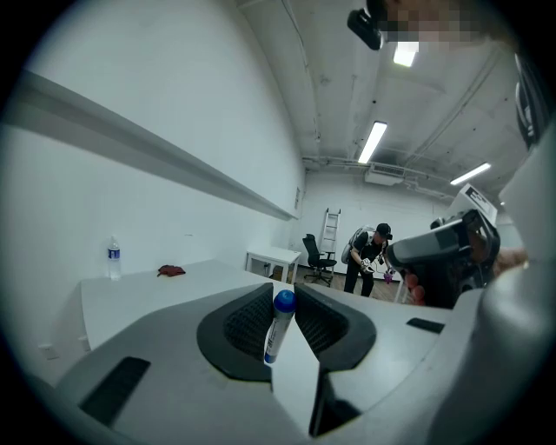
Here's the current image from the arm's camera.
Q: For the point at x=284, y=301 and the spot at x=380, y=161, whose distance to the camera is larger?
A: spot at x=380, y=161
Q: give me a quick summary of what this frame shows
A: A fisheye wrist view of a gripper with a blue-capped marker between its fingers, over a white table with a water bottle and a dark red cloth-like item, with a person, a chair and a ladder in the room behind.
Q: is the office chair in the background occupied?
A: no, it's empty
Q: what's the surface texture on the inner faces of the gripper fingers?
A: ridged, with parallel grooves
